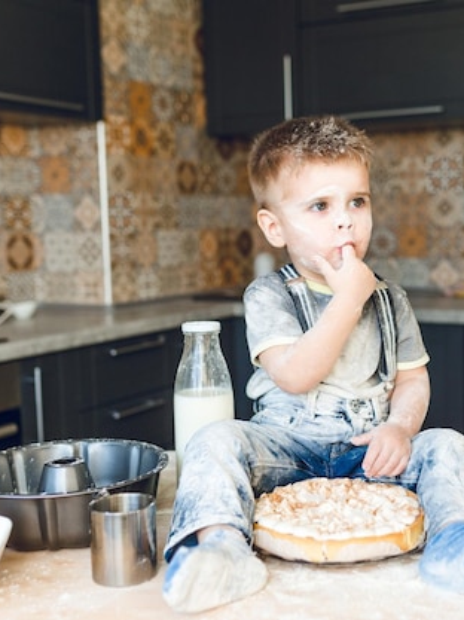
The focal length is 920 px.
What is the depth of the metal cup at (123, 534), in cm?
92.3
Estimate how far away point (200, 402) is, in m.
1.226
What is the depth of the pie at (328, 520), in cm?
97.7
